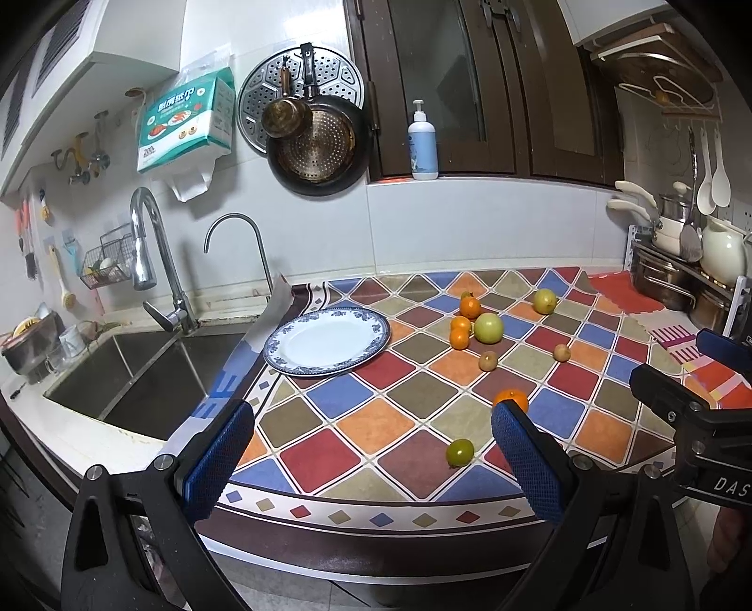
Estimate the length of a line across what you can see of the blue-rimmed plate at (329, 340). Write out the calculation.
Real size ≈ 21.0 cm
Edge pixels: (265, 359), (389, 325)
Apparent size = √((389 - 265)² + (359 - 325)²) = 129 px
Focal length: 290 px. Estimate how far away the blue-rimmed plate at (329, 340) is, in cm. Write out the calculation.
Distance from the camera = focal length · real size / apparent size = 290 · 21.0 / 129 = 47.2 cm
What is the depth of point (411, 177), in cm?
59.5
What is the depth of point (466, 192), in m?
0.548
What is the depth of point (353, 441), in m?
0.289
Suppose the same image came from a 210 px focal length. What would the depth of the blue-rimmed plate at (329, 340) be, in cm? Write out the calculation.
Distance from the camera = focal length · real size / apparent size = 210 · 21.0 / 129 = 34.2 cm
